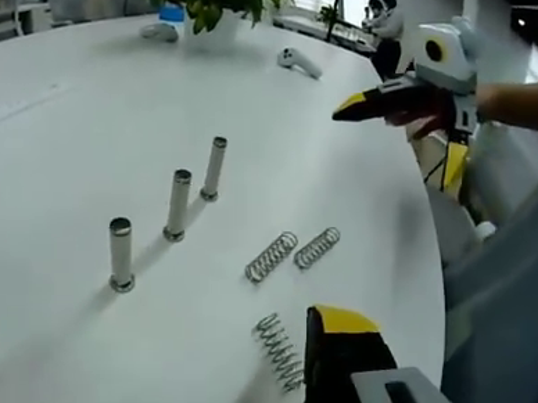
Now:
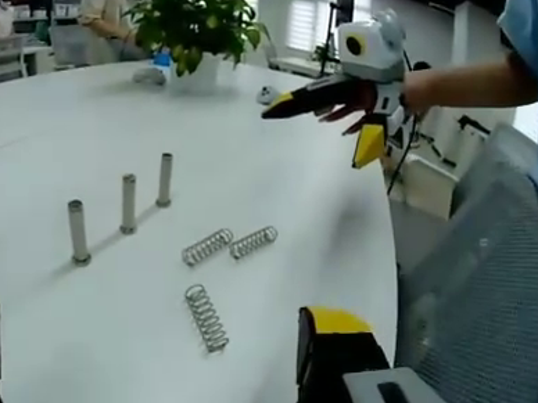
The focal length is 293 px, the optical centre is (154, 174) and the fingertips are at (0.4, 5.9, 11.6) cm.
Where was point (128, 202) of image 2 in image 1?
[178, 205]
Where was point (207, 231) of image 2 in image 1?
[268, 238]
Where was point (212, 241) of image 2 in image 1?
[274, 249]
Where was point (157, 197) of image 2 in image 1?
[202, 187]
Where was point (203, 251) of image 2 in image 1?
[265, 263]
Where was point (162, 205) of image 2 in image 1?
[209, 198]
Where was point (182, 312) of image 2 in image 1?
[253, 343]
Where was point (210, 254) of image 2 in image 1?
[273, 265]
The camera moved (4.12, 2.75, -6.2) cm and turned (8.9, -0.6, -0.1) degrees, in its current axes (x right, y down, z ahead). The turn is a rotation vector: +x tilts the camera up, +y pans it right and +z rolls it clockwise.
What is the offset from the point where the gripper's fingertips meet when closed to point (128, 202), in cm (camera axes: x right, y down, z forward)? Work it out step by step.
Match in image 1: (178, 205)
Lens distortion: small
Corrected for the turn = (178, 205) rotated by (-8.9, 0.6, 0.1) degrees = (182, 252)
Disparity in x = 182 - 128 = 54 px
Pixels from centre = 182 - 154 = 28 px
Depth = (focal length × move right - pixels from centre × move ahead) / disparity = (293 × 4.12 - 28 × (-6.2)) / 54 = (1207.16 - (-173.6)) / 54 = 1380.76 / 54 = 25.6 cm
Right of the camera = (x - centre x) × depth / focal length = (128 - 154) × 25.6 / 293 = -2.3 cm
Down from the camera = (y - centre y) × depth / focal length = (202 - 174) × 25.6 / 293 = 2.4 cm
From the fingertips = (right, down, depth) - fingertips = (-2.3, 2.4, 25.6) - (0.4, 5.9, 11.6) = (-2.7, -3.5, 14.0) cm
Between the fingers? no
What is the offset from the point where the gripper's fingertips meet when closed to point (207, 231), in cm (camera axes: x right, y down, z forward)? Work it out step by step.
Match in image 1: (268, 238)
Lens distortion: too large to triangulate
Depth by eye ≈ 27.6 cm
Right of the camera ≈ 5.1 cm
Down from the camera ≈ 5.5 cm
From the fingertips = (right, down, depth) - fingertips = (5.1, 5.5, 27.6) - (0.4, 5.9, 11.6) = (4.7, -0.4, 16.0) cm
Between the fingers? no
